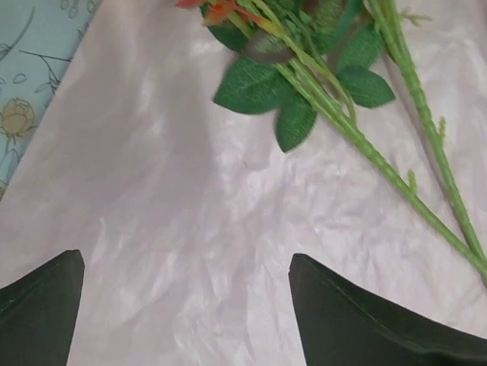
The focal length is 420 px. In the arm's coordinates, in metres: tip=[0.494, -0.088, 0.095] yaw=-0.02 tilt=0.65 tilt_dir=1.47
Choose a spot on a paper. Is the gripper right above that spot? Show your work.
Paper: pixel (157, 184)
Spot straight below the gripper: (181, 208)
Offset right in the picture ≈ -0.013 m
Offset up in the picture ≈ 0.014 m
Picture right, in the arm's axes = (cos(yaw), sin(yaw)) = (cos(-0.02), sin(-0.02)) = (1.000, -0.020)
Picture up, in the arm's axes = (-sin(yaw), cos(yaw)) = (0.020, 1.000)
Move = offset right · picture right + offset up · picture up = -0.013 · (1.000, -0.020) + 0.014 · (0.020, 1.000) = (-0.013, 0.014) m
New position = tip + move = (0.494, -0.088) + (-0.013, 0.014) = (0.481, -0.074) m
Length of the move = √((-0.013)² + 0.014²) = 0.019 m
Lined up (within 0.02 m)? 0.019 < 0.02, so yes
